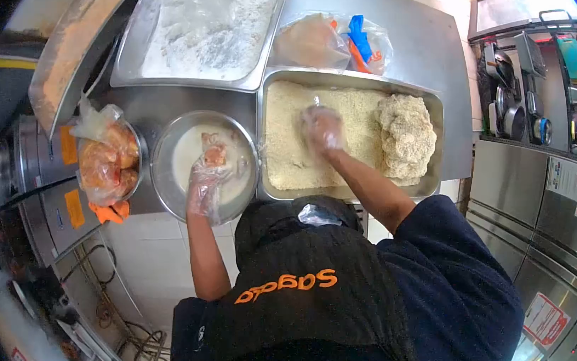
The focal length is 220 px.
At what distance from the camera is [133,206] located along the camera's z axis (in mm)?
1821

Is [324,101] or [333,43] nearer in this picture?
[333,43]

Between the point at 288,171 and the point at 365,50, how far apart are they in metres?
0.382

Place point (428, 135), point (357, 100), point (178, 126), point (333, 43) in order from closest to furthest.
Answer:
point (333, 43) < point (428, 135) < point (178, 126) < point (357, 100)

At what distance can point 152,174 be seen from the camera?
463 mm

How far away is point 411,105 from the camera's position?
0.469 m

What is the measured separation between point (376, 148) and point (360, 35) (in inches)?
12.77

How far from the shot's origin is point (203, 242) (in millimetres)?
409

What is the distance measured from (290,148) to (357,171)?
0.196m

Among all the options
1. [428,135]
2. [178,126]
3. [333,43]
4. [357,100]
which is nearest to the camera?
[333,43]

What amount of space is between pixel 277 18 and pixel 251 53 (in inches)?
4.38

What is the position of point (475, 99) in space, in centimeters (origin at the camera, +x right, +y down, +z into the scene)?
(170.2, -77.3, 134.3)

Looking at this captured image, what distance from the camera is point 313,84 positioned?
1.759 feet

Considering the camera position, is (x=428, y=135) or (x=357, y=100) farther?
(x=357, y=100)

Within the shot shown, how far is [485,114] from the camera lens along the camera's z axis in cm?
129.3

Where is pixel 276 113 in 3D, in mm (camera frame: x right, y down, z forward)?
(-30, -166, 521)

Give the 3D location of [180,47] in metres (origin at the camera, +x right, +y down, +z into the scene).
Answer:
(-0.245, -0.302, 0.381)

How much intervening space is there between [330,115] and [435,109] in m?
0.358

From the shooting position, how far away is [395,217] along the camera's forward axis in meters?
0.355

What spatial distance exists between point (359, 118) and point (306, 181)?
0.235 m

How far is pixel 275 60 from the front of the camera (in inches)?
19.25

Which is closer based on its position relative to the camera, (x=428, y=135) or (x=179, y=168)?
(x=428, y=135)

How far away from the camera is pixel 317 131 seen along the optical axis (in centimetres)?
50.4
